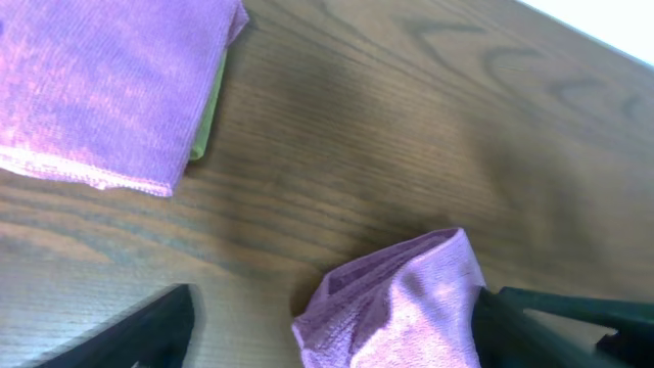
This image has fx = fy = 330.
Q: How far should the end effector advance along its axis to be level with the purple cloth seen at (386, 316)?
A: That'd be 7.2 centimeters.
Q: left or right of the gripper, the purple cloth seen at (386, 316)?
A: For the purple cloth seen at (386, 316), it's right.
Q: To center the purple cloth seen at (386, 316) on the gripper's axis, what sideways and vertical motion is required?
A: It's 3.5 centimeters right and 8.6 centimeters down.
